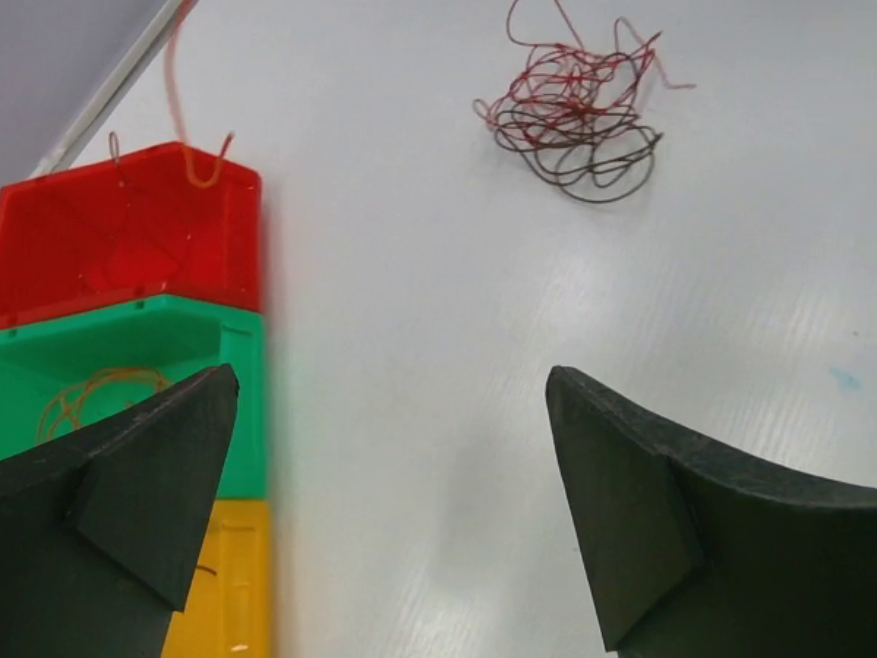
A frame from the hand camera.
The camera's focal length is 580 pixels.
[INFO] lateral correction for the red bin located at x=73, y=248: left
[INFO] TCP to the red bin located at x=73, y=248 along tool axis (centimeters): 24.0
